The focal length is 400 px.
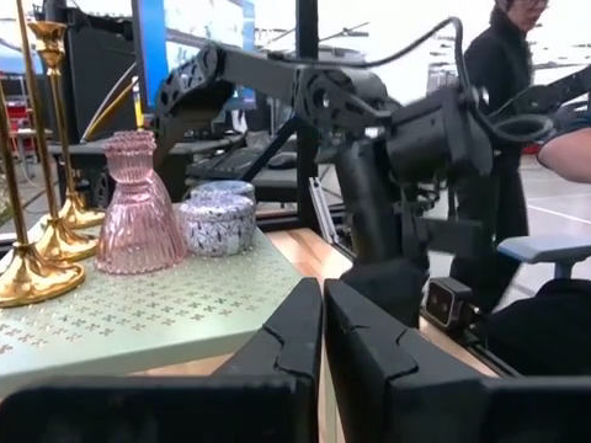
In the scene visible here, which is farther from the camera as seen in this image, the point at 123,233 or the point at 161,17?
the point at 161,17

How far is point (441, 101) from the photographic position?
1.014 ft

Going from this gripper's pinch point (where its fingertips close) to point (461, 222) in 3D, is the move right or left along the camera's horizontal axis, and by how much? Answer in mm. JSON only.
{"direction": "right", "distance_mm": 129}

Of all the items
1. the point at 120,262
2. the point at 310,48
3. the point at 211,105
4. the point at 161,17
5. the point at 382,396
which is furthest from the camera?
the point at 161,17

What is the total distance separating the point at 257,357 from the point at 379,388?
20mm

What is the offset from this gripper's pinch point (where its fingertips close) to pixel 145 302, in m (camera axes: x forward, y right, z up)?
(0.143, -0.103, -0.032)

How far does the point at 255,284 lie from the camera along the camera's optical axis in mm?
275

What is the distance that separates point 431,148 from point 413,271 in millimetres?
97

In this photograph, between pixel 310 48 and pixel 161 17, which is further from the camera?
pixel 161 17

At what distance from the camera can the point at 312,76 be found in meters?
0.36

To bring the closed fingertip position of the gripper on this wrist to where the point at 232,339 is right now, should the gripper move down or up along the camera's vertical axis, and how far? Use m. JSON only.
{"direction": "down", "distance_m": 0.045}

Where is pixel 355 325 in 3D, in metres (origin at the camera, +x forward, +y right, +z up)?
(0.077, 0.011, -0.020)

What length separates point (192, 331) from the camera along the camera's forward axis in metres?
0.22

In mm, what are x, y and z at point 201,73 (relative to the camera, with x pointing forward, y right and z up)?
(472, -112, 176)

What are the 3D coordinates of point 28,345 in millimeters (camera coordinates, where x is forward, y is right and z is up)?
(205, -141, -65)

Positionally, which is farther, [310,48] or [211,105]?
[310,48]

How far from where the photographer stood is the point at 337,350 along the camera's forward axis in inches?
3.44

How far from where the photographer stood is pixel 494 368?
0.41 metres

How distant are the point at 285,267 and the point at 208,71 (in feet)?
0.92

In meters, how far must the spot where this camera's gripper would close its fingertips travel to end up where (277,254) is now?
0.22

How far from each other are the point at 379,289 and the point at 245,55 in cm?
28.4

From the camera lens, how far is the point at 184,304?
0.25 metres

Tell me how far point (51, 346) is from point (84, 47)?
1074 millimetres

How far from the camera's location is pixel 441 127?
1.015 feet

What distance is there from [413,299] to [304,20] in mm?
575

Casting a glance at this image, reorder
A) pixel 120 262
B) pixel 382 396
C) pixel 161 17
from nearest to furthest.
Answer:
pixel 382 396
pixel 120 262
pixel 161 17

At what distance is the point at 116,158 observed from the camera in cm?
30.4
